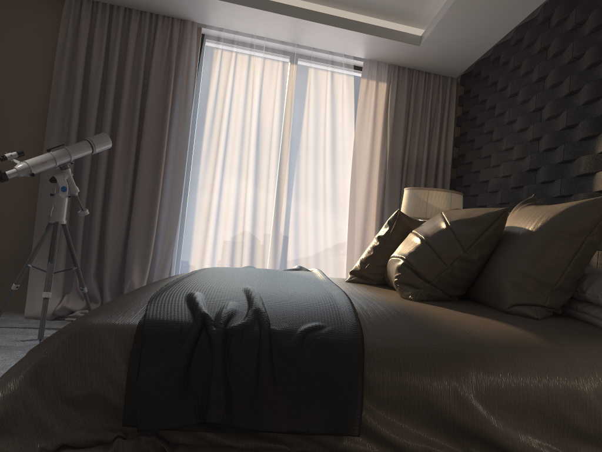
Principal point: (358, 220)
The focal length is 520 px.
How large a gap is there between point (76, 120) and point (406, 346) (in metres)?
3.67

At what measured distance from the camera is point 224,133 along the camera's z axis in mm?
4480

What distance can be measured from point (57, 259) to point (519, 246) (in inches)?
138

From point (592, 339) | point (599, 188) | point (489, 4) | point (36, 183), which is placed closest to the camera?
point (592, 339)

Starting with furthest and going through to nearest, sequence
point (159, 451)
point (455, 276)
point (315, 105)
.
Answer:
point (315, 105), point (455, 276), point (159, 451)

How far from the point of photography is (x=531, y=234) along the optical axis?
1915mm

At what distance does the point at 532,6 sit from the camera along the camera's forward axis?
347cm

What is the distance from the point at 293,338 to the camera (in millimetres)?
1321

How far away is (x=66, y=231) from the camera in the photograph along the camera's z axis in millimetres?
3503

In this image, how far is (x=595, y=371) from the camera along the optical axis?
1441 mm

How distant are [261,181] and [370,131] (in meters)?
1.13

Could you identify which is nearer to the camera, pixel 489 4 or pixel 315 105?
pixel 489 4

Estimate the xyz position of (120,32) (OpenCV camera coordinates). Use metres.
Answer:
(-1.89, -1.50, 4.13)

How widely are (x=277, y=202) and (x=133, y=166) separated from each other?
3.95 feet

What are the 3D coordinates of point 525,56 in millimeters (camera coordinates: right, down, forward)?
(1185, -1159, 3645)

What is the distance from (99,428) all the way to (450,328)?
96 centimetres

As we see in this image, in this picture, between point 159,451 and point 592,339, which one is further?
point 592,339

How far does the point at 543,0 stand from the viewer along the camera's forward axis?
11.1 ft

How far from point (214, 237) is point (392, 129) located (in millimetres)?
1915

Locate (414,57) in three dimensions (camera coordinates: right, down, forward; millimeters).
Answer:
(510, -1461, 4627)

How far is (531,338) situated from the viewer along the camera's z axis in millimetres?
1536

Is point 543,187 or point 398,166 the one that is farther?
point 398,166

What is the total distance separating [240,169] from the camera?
4.45 metres
